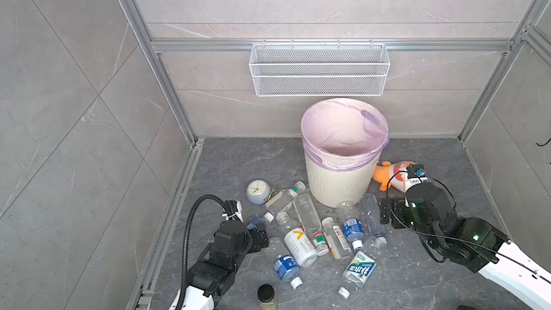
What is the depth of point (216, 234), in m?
0.602
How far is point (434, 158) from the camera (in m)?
1.164
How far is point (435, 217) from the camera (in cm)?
51.9
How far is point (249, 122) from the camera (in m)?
1.188
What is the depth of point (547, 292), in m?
0.430
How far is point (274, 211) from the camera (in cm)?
94.7
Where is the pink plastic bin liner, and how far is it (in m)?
(339, 135), 1.015 m
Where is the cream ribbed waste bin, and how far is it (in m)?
(329, 187), 0.909 m
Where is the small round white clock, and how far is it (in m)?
(257, 190), 1.010 m
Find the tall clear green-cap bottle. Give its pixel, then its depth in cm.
(304, 205), 101.0 cm
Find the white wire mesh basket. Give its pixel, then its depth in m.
(364, 75), 0.893 m
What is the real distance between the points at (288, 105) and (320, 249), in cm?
57.8
